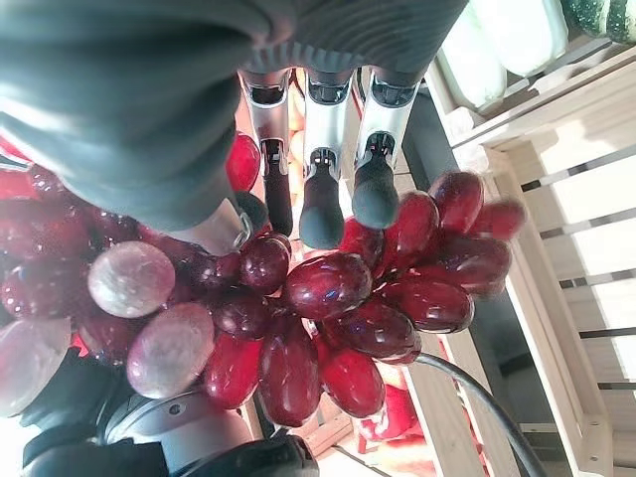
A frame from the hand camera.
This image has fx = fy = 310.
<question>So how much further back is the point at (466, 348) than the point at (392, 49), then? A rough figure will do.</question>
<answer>About 30 cm</answer>
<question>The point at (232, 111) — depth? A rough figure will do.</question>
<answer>About 6 cm</answer>
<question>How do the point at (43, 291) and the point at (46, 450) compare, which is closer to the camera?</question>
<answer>The point at (43, 291)</answer>
